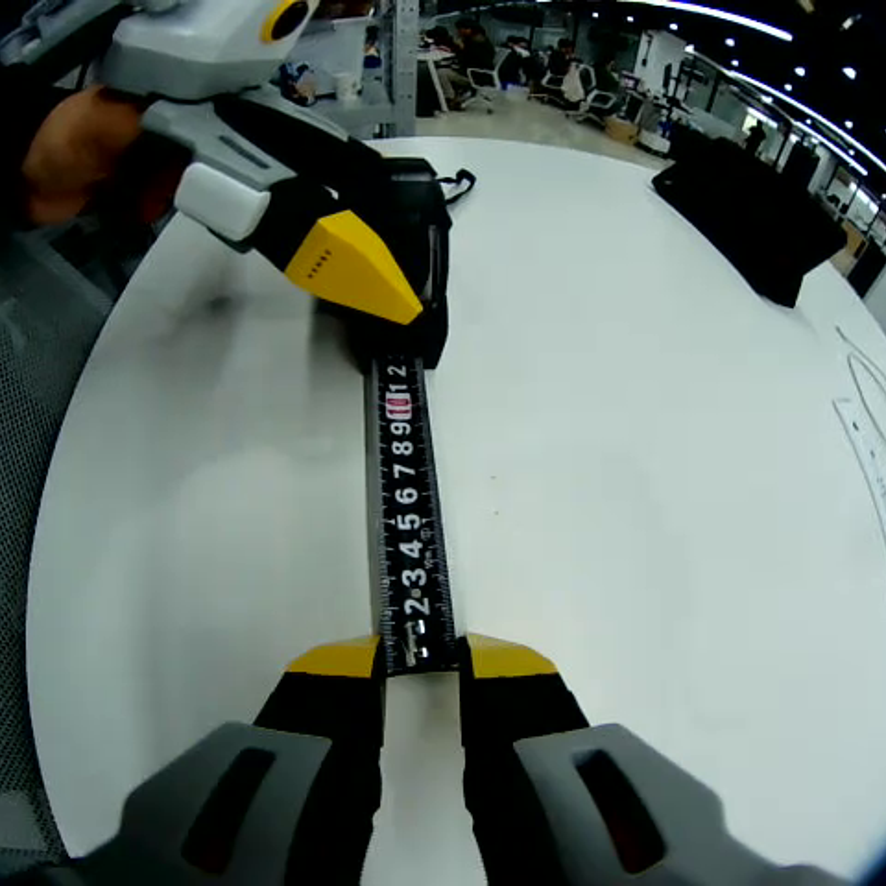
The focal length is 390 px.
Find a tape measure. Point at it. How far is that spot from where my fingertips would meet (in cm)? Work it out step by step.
Where the fingertips would meet: pixel (421, 632), depth ≈ 12.5 cm
Tape measure: pixel (418, 628), depth ≈ 11.3 cm
Forward = object depth − fingertip depth = 11.3 − 12.5 = -1.2 cm
Right of the fingertips ≈ -0.2 cm
Down from the fingertips ≈ -0.7 cm
Distance = √(forward² + right² + down²) = √((-1.2)² + (-0.2)² + (-0.7)²) = 1.4 cm
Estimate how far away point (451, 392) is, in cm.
17.6
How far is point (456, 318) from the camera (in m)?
0.20
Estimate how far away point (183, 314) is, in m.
0.21
